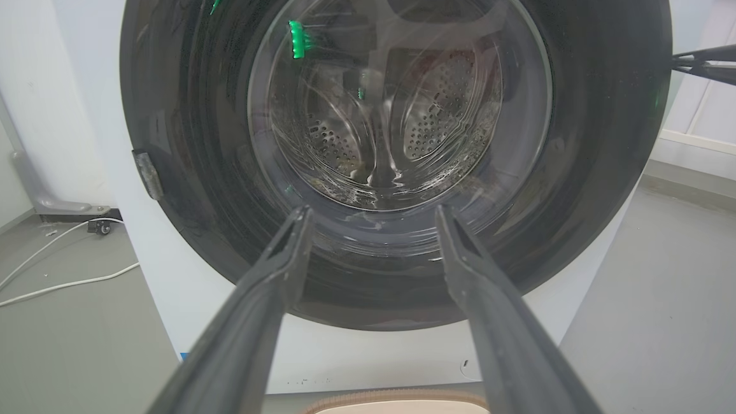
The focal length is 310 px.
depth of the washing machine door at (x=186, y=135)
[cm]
28.8 cm.
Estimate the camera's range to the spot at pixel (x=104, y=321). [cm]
70.2 cm.
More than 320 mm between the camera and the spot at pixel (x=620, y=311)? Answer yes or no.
Yes.
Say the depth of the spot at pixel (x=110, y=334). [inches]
26.5 in.
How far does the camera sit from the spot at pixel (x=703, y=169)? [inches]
52.7 in.
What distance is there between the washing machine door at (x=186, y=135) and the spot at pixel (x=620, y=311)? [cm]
96.7 cm.
